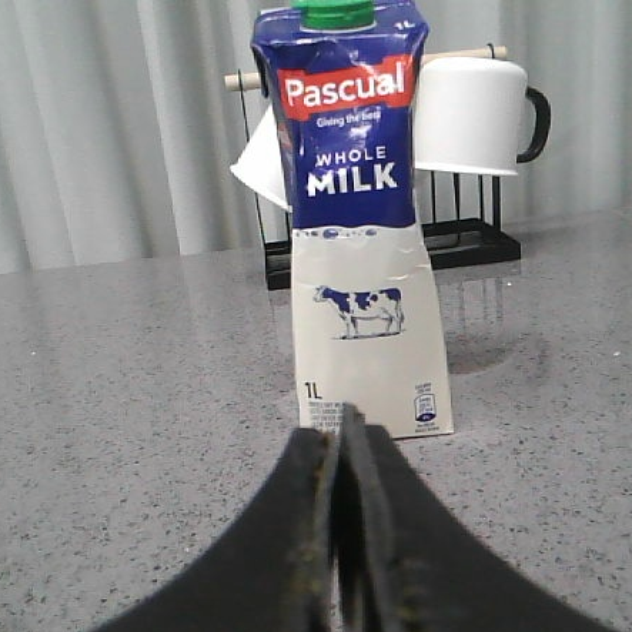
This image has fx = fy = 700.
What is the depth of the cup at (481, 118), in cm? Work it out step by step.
Real span ≈ 8.5 cm
Edges: (477, 172), (487, 59)
Span in the image = √((487 - 477)² + (172 - 59)²) = 113 px
Depth = focal length · real span / span in the image = 700 · 8.5 / 113 = 52.7 cm
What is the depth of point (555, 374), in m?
0.397
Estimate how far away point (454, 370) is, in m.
0.415
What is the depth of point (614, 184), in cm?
78.9
